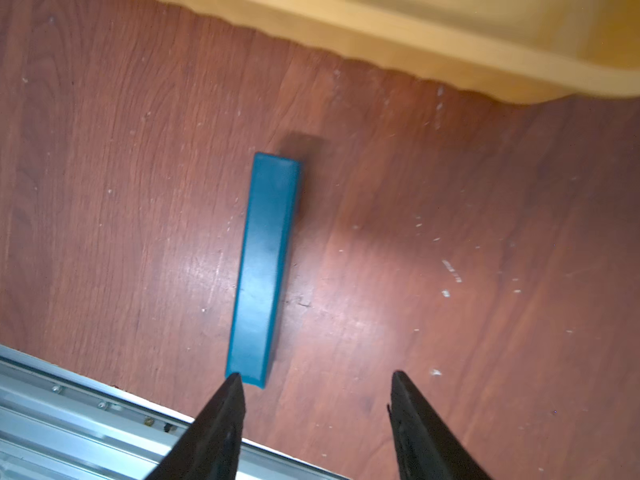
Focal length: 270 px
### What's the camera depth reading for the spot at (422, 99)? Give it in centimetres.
About 16.6 centimetres

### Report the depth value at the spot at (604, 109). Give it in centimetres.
About 16.3 centimetres

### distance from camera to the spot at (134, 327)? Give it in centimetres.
About 19.9 centimetres

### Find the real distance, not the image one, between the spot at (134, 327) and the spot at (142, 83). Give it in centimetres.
About 15.8 centimetres

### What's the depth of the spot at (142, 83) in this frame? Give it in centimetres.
About 17.1 centimetres

